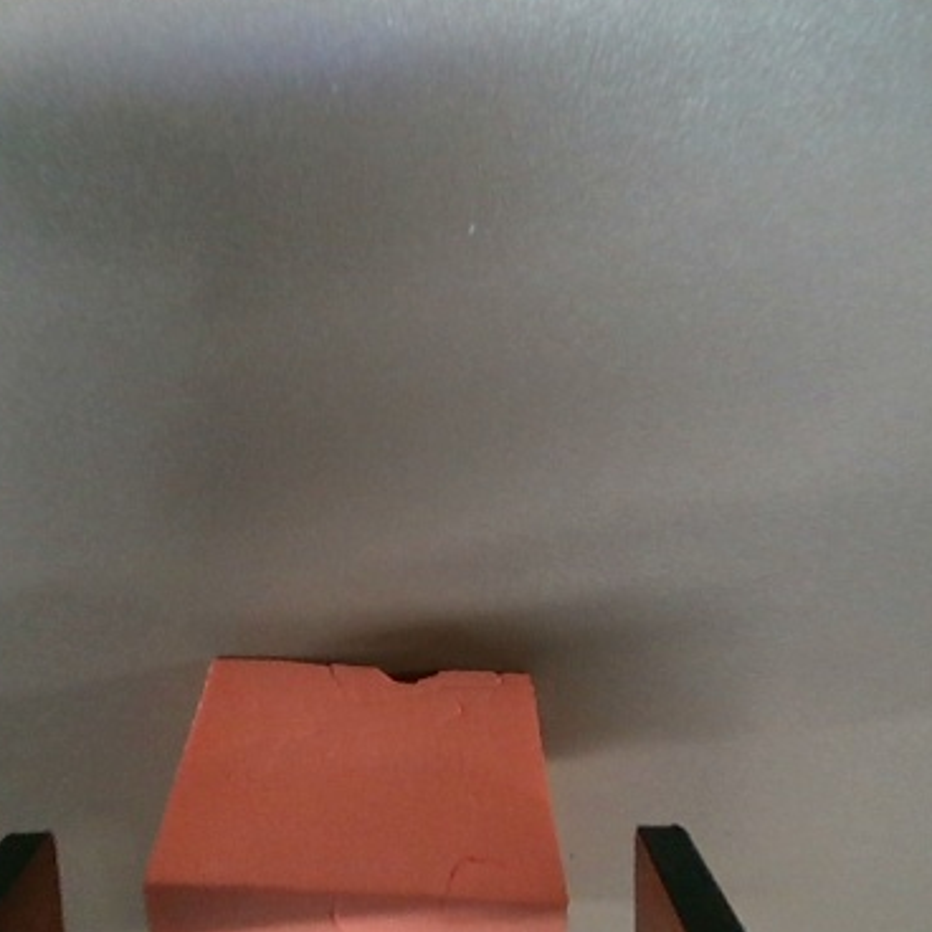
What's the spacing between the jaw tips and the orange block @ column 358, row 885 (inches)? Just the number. 1.1
